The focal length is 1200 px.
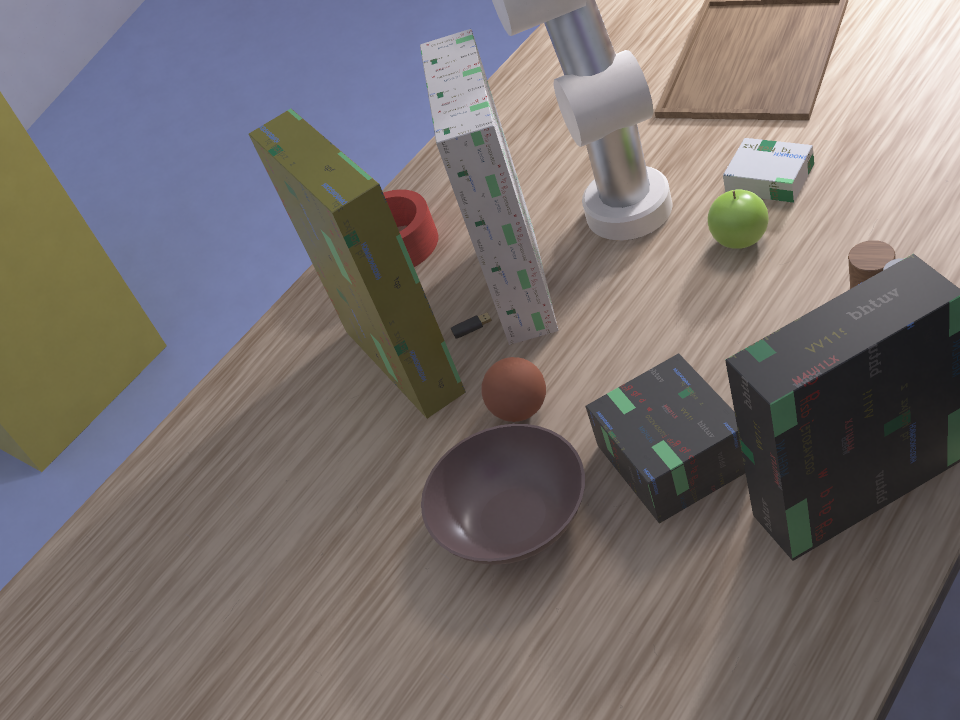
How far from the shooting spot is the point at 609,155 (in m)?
1.335

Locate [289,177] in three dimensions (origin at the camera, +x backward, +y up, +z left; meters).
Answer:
(-1.163, 0.176, 0.184)

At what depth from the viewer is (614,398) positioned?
3.793ft

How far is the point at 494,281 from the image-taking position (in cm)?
126.7

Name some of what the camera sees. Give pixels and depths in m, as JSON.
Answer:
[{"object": "box", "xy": [668, 437], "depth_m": 1.107}]

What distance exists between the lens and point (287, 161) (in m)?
1.163

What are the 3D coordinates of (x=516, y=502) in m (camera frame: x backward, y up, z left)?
(-1.179, -0.140, -0.036)

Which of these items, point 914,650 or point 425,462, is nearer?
point 914,650

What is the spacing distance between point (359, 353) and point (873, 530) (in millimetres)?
609

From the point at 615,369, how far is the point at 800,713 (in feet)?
1.393

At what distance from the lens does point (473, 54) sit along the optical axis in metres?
1.227

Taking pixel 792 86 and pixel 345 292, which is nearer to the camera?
pixel 345 292

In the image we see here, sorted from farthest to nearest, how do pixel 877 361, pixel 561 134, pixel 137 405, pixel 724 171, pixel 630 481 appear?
1. pixel 137 405
2. pixel 561 134
3. pixel 724 171
4. pixel 630 481
5. pixel 877 361

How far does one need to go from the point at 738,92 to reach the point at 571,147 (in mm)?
222

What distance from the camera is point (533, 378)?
1217mm

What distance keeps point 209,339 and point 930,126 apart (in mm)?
1676

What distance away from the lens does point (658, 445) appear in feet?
3.620

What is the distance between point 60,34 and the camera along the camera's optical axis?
3.577 m
